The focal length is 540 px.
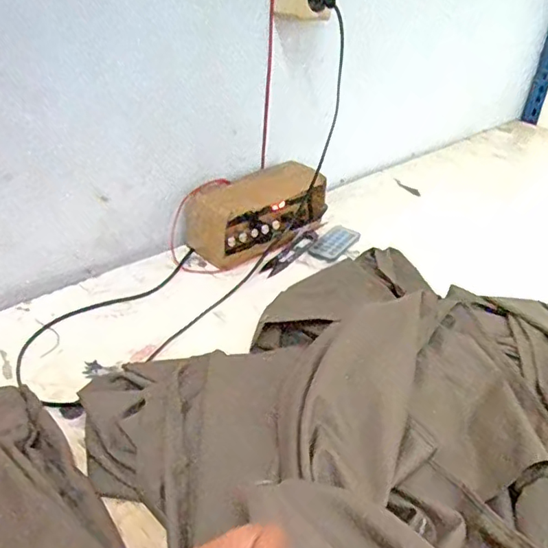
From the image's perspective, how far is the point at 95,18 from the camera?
431 millimetres

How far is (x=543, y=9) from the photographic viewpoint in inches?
39.90

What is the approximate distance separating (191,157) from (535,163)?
0.666 metres

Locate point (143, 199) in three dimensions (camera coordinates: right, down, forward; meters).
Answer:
(-0.151, -0.086, 0.625)

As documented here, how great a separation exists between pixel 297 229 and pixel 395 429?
0.387 m

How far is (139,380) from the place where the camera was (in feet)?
1.525

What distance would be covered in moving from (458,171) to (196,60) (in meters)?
0.536

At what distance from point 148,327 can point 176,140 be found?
0.701ft

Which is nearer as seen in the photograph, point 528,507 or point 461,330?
point 528,507

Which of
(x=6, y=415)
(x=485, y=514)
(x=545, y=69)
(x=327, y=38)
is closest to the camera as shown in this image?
(x=485, y=514)

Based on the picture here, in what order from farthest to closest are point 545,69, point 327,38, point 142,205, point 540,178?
point 545,69 → point 540,178 → point 327,38 → point 142,205

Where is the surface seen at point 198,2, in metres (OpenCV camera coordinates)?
(-0.075, -0.272, 0.543)

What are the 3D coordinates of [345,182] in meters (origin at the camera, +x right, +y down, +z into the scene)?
(0.113, -0.146, 0.865)

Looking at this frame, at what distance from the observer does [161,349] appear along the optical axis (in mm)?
541

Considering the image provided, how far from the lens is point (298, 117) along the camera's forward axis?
0.729 metres

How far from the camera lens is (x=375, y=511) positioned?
12.63 inches

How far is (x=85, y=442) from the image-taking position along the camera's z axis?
17.22 inches

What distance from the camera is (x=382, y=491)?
0.332 metres

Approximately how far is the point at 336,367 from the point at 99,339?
26.3 centimetres

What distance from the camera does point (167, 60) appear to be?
21.55 inches

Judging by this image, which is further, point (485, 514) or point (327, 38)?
point (327, 38)

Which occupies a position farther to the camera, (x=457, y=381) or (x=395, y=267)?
(x=395, y=267)

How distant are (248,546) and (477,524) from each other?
171 mm
